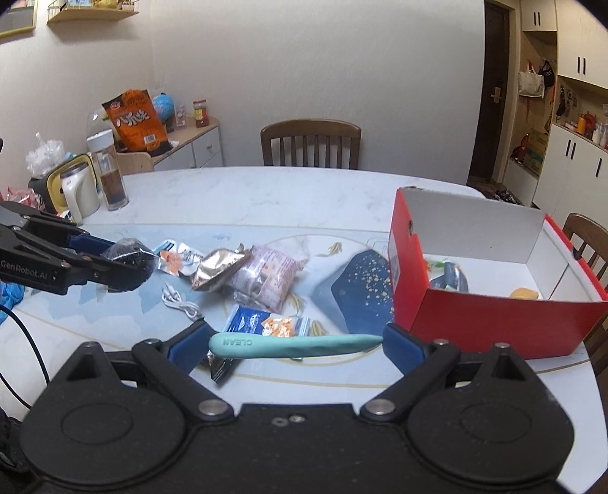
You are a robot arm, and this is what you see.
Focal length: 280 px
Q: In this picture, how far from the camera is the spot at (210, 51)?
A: 1021 mm
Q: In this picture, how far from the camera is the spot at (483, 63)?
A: 871 mm
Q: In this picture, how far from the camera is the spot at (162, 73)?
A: 1089 mm
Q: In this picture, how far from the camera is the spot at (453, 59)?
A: 903 mm
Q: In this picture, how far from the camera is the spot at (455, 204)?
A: 367 mm
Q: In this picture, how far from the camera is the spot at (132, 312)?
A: 339 mm
